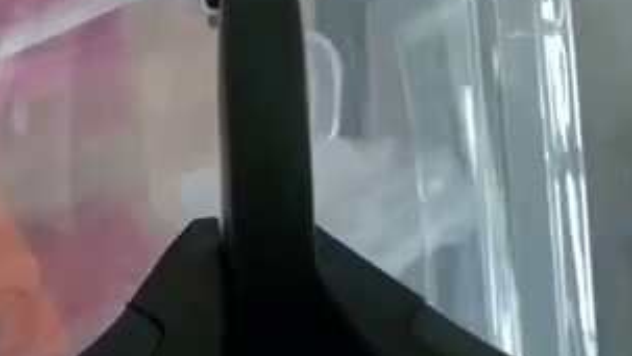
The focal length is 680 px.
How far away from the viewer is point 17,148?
24.8cm

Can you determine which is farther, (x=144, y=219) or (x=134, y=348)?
(x=144, y=219)

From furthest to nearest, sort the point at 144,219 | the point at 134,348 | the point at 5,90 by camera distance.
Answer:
the point at 144,219 > the point at 5,90 > the point at 134,348

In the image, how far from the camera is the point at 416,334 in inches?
2.83

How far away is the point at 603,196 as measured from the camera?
2353 mm

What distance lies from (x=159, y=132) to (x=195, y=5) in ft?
0.225

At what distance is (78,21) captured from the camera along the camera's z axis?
275 millimetres

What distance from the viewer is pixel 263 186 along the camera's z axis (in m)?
0.078

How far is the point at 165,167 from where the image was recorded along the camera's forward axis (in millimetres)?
293

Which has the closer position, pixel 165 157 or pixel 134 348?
pixel 134 348

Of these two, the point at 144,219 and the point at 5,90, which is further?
the point at 144,219

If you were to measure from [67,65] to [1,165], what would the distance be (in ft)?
0.171

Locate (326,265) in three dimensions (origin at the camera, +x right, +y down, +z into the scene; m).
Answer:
(0.001, 0.011, 0.087)

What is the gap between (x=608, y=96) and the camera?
2.479 metres

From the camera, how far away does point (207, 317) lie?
0.072m

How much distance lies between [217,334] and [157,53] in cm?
25.0

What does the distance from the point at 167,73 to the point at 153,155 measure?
0.129ft

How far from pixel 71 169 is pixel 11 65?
48mm

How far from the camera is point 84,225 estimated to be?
0.861ft

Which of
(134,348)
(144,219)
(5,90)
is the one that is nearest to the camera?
(134,348)

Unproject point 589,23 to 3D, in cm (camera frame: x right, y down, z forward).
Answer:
(90.0, -52.4, 247.7)

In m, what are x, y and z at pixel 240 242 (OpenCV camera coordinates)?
(-0.009, 0.007, 0.077)

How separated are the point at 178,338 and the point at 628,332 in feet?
8.195
